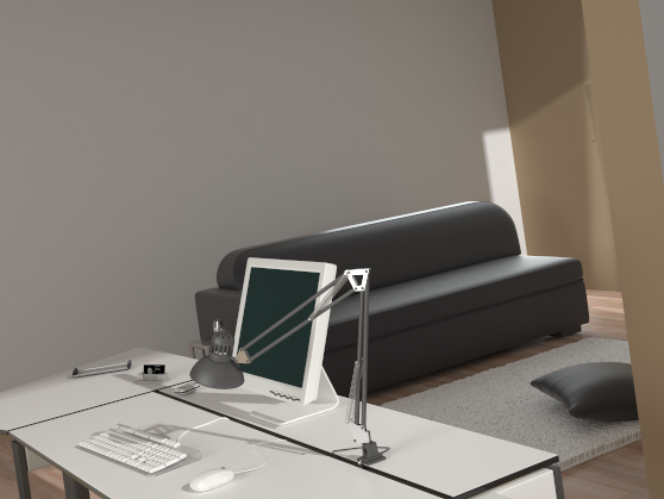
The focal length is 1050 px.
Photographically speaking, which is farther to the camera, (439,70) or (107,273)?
(439,70)

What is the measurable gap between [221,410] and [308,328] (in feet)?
1.66

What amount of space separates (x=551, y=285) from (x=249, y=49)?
2568mm

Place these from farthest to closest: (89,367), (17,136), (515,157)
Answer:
1. (515,157)
2. (17,136)
3. (89,367)

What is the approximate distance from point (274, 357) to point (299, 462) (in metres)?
0.46

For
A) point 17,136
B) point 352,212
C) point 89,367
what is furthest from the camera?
point 352,212

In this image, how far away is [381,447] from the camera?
8.56 ft

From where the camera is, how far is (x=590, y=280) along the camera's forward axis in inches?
310

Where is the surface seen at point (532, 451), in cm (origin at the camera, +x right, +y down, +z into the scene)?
(45, 46, 242)

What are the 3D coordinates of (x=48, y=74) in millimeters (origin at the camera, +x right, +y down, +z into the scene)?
(-1737, -1071, 6365)

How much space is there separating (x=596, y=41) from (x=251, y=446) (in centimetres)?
182

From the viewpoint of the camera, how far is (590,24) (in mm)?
3556

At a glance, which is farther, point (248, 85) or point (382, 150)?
point (382, 150)

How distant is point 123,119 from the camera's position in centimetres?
662

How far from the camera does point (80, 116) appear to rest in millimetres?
6478

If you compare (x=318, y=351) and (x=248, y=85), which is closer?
(x=318, y=351)

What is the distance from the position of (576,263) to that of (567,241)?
159 centimetres

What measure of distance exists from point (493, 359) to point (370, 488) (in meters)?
3.98

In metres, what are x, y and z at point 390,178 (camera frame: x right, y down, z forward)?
(0.44, -0.53, 7.71)

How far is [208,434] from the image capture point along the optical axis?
9.72 feet

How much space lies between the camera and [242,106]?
7.06 meters

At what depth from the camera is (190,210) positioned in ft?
22.6

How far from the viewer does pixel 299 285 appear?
9.66ft
